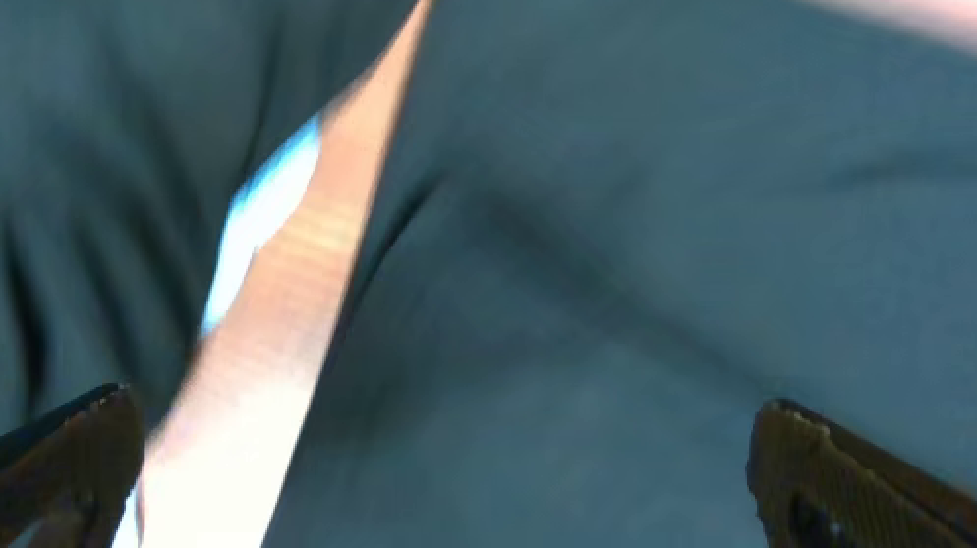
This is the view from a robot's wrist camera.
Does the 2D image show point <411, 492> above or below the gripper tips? Below
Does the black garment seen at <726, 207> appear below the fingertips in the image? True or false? False
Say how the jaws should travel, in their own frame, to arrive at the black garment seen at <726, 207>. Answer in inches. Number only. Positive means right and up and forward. [4.4, -1.7, 6.2]
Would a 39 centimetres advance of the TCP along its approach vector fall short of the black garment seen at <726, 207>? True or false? False
